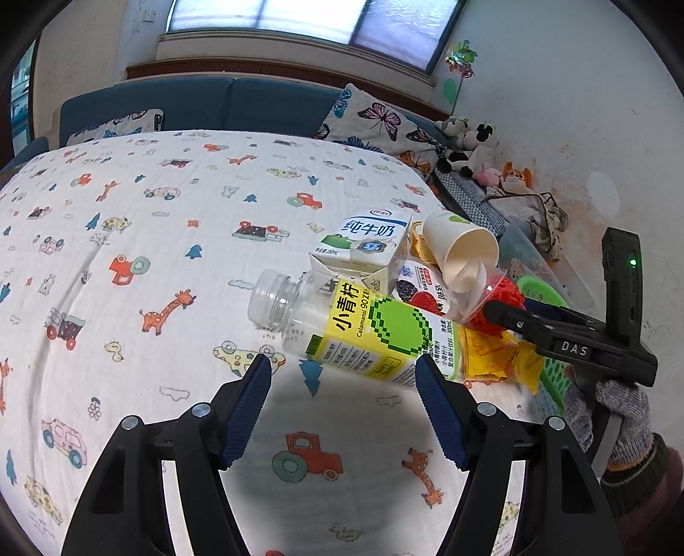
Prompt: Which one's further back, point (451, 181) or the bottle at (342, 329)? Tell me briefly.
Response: Point (451, 181) sits farther back.

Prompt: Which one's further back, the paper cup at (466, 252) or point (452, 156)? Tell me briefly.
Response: Point (452, 156) sits farther back.

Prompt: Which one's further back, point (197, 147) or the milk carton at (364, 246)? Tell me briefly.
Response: Point (197, 147) sits farther back.

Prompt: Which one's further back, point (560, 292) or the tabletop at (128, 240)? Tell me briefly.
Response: Point (560, 292) sits farther back.

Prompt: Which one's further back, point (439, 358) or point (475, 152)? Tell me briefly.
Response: Point (475, 152) sits farther back.

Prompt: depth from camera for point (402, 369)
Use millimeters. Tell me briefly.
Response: Roughly 168mm.

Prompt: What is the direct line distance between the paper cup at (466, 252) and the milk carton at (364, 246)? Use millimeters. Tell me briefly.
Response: I get 106mm.

